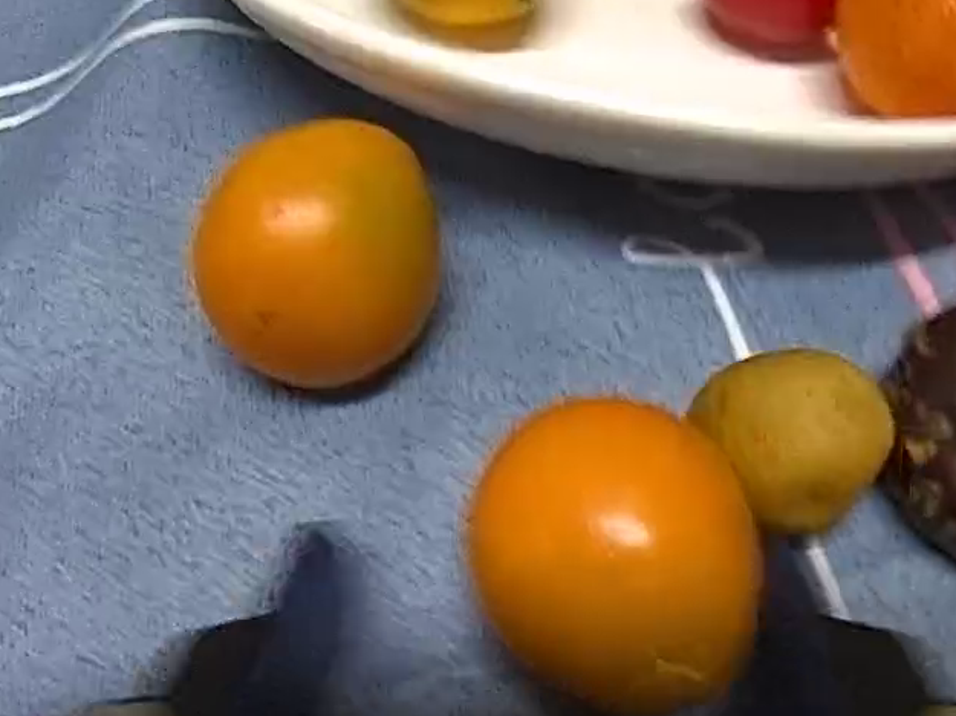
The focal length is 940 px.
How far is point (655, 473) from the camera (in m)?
0.102
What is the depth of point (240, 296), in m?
0.123
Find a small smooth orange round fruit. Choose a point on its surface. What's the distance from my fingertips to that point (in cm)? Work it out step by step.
Where the fingertips would meet: pixel (542, 562), depth ≈ 13.1 cm
Small smooth orange round fruit: pixel (614, 553), depth ≈ 9.7 cm
Ahead = object depth − fingertip depth = 9.7 − 13.1 = -3.4 cm
Right of the fingertips ≈ 0.8 cm
Down from the fingertips ≈ -1.0 cm
Straight-line distance = √(ahead² + right² + down²) = √((-3.4)² + 0.8² + (-1.0)²) = 3.6 cm
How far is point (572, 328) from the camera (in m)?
0.149
